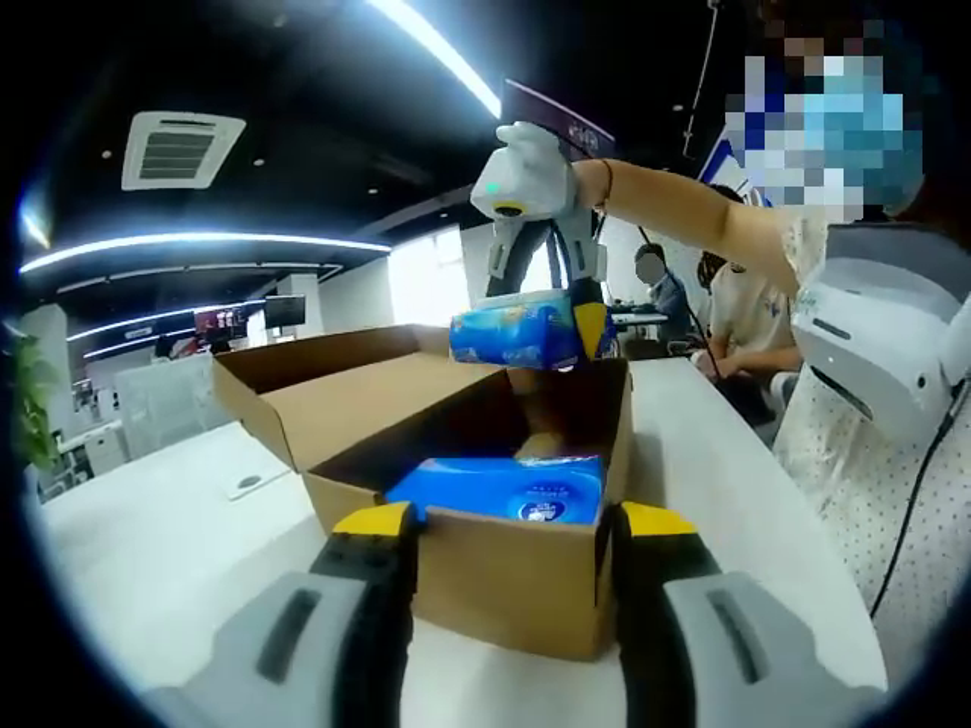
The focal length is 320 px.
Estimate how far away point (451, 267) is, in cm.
493.4
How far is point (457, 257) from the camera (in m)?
4.862
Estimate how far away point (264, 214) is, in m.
2.650
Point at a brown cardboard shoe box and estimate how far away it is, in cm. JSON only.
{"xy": [358, 405], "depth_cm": 23.3}
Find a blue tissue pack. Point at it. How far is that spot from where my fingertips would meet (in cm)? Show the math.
Where the fingertips would meet: pixel (501, 491), depth ≈ 12.4 cm
Blue tissue pack: pixel (527, 329), depth ≈ 23.1 cm
Forward = object depth - fingertip depth = 23.1 - 12.4 = 10.7 cm
Right of the fingertips ≈ 1.7 cm
Down from the fingertips ≈ -7.8 cm
Total distance = sqrt(forward^2 + right^2 + down^2) = sqrt(10.7^2 + 1.7^2 + (-7.8)^2) = 13.3 cm
